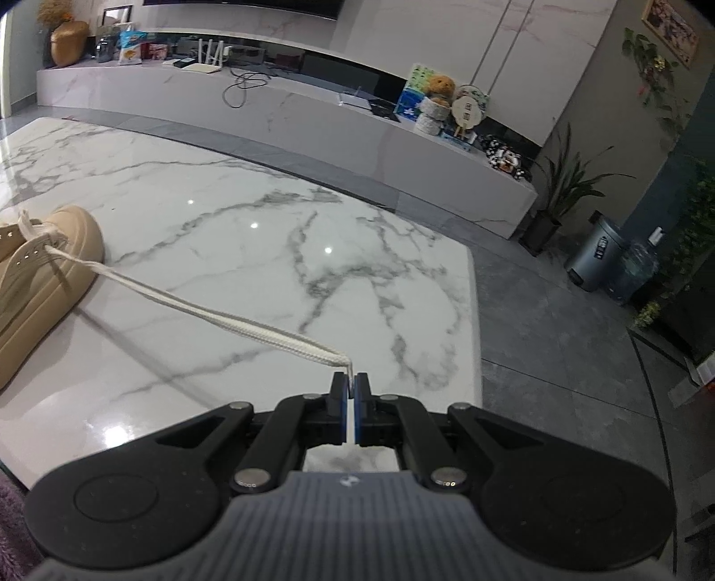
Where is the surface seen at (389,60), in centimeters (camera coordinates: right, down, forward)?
(18.3, -118.2, 132.6)

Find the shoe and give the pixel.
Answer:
(40, 268)

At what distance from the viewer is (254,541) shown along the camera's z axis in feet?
0.121

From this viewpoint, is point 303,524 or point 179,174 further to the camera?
point 179,174

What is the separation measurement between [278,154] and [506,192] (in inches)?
43.53

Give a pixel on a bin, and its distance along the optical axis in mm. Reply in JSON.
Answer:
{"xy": [595, 255], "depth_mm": 1473}

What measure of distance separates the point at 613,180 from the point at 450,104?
3.511ft

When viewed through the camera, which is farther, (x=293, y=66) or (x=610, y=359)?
(x=293, y=66)

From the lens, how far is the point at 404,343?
385mm

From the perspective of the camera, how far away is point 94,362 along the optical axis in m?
0.248

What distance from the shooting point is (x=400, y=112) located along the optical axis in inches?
58.59

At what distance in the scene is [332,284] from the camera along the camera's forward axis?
0.414m

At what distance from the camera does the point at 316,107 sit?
52.31 inches

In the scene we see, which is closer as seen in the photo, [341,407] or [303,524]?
[303,524]

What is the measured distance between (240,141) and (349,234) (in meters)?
1.316

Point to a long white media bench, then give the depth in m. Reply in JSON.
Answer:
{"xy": [313, 116], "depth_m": 1.364}

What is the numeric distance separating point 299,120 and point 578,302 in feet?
5.472

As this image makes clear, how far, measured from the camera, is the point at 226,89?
129.5 centimetres

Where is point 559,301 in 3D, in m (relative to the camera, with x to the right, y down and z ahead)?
(1.005, 0.002, 1.400)

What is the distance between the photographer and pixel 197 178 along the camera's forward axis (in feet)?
1.584
